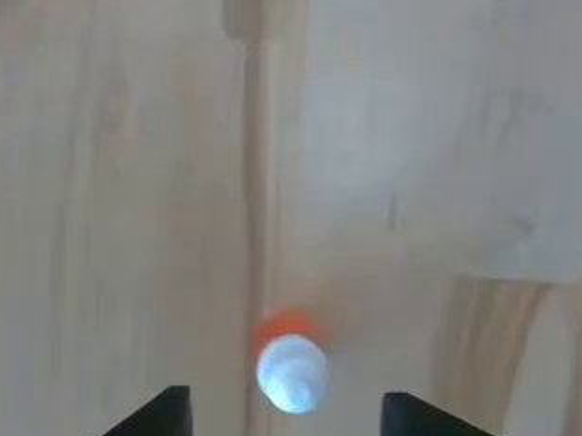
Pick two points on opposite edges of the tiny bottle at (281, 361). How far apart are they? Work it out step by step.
True size ≈ 1.8 cm
Endpoints: (256, 363), (325, 360)
Size in the image = sqrt((325 - 256)^2 + (363 - 360)^2) = 69 px
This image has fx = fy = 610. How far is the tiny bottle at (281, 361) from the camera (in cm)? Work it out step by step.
Depth = focal length * true size / size in the image = 610 * 1.8 / 69 = 15.9 cm
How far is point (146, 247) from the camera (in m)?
0.181
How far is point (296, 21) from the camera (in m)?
0.168
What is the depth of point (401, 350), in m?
0.186
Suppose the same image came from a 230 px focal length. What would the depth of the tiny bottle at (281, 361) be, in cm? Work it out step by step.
Depth = focal length * true size / size in the image = 230 * 1.8 / 69 = 6.0 cm
